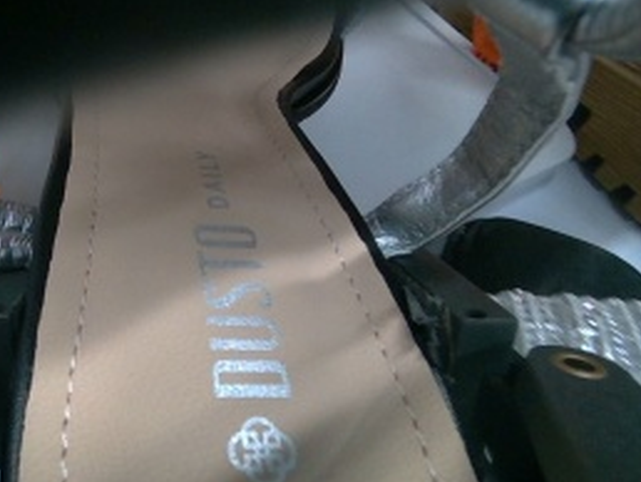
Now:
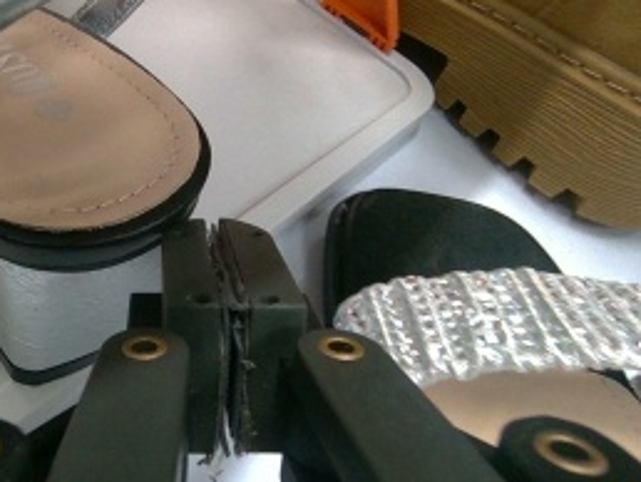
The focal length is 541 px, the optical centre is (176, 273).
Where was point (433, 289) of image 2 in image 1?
[540, 305]
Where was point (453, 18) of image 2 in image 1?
[604, 76]
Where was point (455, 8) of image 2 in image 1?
[608, 67]
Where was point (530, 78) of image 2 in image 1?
out of view
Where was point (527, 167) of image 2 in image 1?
out of view
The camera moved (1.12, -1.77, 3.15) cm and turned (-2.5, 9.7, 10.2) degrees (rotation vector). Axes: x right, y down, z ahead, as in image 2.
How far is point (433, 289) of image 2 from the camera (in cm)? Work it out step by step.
In image 1: (540, 305)
Lens distortion: small
With the camera's turn undone = (540, 305) rotated by (2.5, -9.7, -10.2) degrees = (418, 228)
Disparity in y = 228 - 289 = -61 px
Pixels from centre = 228 - 273 = -45 px
Depth = (focal length · move down - pixels from centre · move ahead) / disparity = (541 · (-1.77) - (-45) · 3.15) / (-61) = (-957.57 - (-141.75)) / (-61) = -815.82 / (-61) = 13.4 cm
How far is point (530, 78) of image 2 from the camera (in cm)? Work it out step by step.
In image 1: out of view, so can't triangulate
Depth by eye ≈ 19.1 cm
